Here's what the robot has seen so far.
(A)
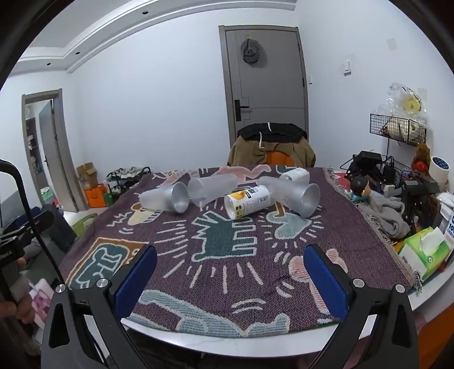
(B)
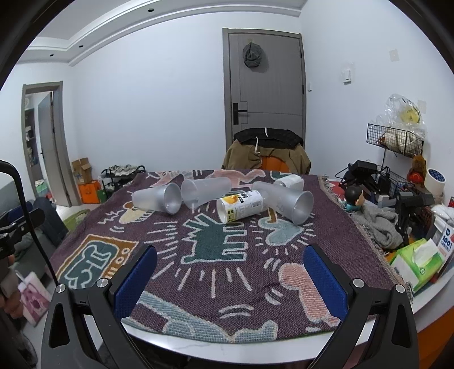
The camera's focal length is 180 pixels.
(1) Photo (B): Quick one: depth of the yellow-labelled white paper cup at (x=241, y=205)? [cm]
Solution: 41.2
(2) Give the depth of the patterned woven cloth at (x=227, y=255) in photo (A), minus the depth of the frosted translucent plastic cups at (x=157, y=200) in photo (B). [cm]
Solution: -12.2
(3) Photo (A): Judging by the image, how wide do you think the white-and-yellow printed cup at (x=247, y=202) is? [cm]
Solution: 6.0
